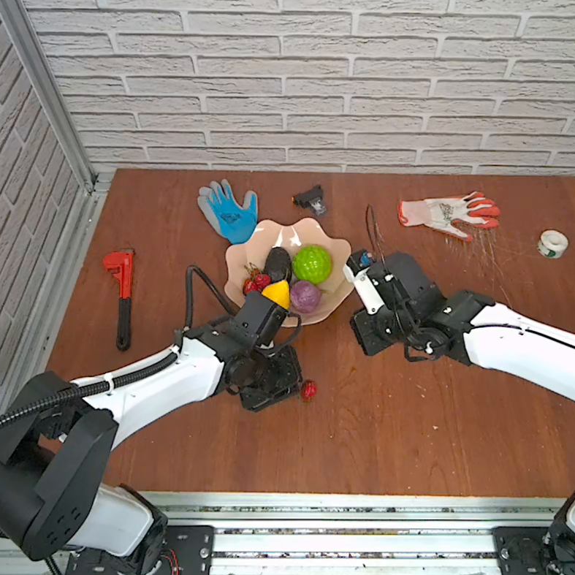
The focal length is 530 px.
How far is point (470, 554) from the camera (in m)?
0.772
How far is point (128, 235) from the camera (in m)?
1.136
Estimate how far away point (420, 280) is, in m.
0.683
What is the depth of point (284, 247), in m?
1.078
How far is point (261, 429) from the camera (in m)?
0.873
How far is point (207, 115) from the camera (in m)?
1.151
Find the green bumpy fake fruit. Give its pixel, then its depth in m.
(313, 264), 0.994 m
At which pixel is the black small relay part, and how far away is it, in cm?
(313, 199), 118.7 cm
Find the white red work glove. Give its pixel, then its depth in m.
(451, 215), 1.177 m
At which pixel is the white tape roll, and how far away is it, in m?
(553, 243), 1.105 m
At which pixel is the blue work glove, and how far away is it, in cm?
(234, 223), 114.4 cm
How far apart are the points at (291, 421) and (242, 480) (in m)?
0.118
